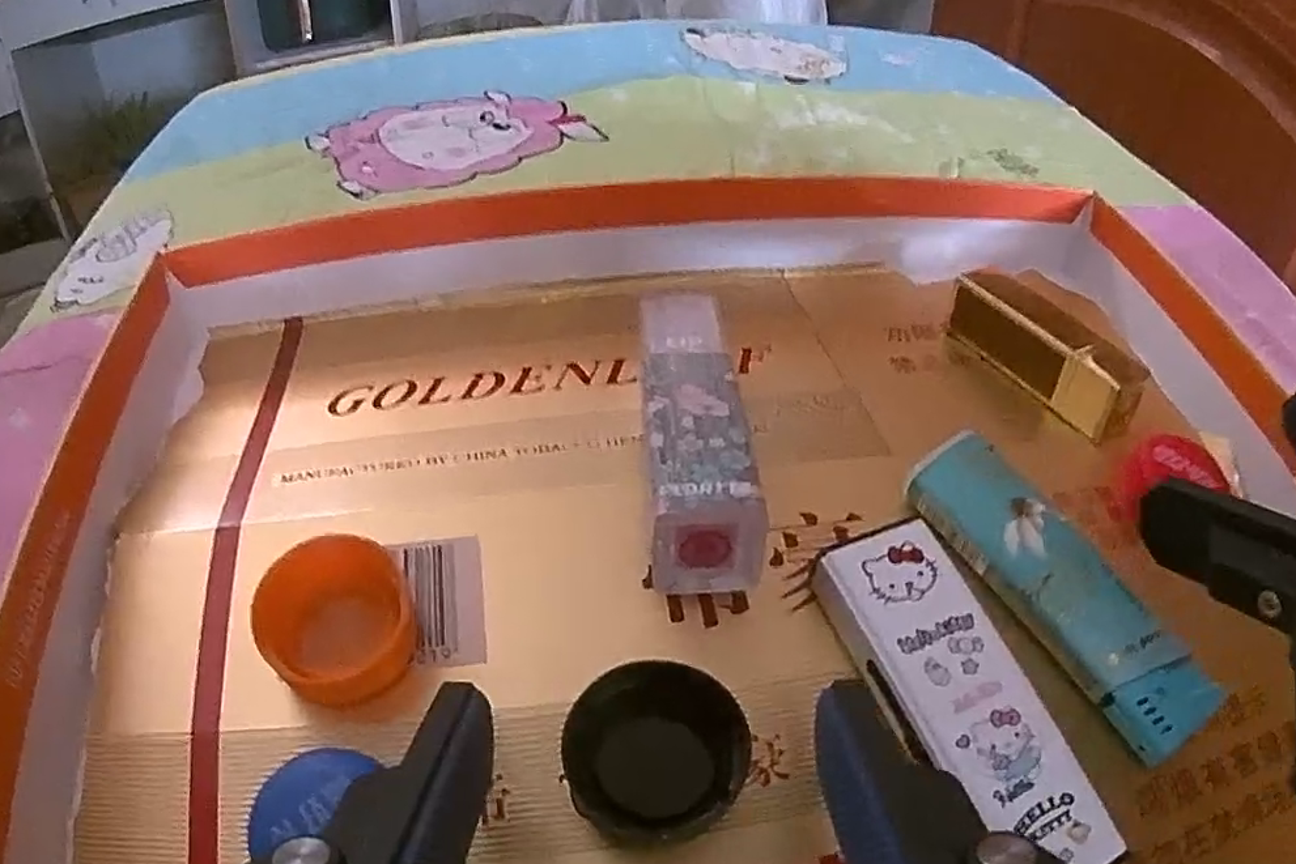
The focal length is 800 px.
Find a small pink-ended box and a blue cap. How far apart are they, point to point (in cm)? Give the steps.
Small pink-ended box: pixel (706, 502), depth ≈ 13.7 cm
Blue cap: pixel (307, 786), depth ≈ 11.2 cm
Difference across the image ≈ 7.7 cm
Depth difference = 13.7 - 11.2 = 2.5 cm
Total distance = sqrt(difference across the image^2 + depth difference^2) = sqrt(7.7^2 + 2.5^2) = 8.1 cm
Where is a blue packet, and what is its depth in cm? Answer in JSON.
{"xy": [1041, 567], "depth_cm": 14.7}
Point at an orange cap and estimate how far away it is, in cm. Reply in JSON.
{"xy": [336, 631], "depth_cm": 14.3}
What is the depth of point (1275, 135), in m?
0.449
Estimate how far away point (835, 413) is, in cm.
19.0
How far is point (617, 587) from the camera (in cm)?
15.4
